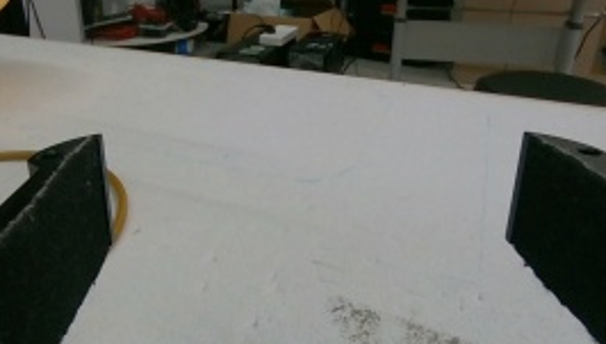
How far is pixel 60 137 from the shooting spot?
31.8 centimetres

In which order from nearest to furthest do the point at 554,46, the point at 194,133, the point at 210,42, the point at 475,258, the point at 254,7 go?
1. the point at 475,258
2. the point at 194,133
3. the point at 554,46
4. the point at 254,7
5. the point at 210,42

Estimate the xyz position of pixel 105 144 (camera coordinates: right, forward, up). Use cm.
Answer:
(-12.8, 31.1, 1.8)

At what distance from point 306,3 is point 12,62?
2450 mm

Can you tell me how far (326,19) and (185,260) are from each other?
261.1cm

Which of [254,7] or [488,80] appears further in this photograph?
[254,7]

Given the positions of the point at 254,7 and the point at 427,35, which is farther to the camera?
the point at 254,7

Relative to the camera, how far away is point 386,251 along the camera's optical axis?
222 millimetres

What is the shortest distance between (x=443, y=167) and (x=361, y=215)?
0.251ft

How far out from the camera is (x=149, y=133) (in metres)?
0.329

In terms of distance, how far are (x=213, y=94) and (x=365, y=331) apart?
27.0 cm

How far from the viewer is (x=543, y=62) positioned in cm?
183.6

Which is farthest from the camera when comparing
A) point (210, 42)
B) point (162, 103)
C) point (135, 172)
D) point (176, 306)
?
point (210, 42)

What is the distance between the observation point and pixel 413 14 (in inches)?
104.05

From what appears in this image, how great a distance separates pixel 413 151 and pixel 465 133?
53 millimetres

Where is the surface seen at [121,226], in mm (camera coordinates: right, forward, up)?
(-86, 228, -26)

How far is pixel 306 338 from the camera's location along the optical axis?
0.580 feet

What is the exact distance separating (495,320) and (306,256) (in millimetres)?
76

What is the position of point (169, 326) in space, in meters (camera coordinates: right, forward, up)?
(-0.048, 0.178, -0.056)

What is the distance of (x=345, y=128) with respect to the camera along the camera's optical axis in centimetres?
34.4

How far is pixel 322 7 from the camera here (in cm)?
276.1

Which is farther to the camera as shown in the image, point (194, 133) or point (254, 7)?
point (254, 7)

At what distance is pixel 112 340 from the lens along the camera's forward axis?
0.560ft
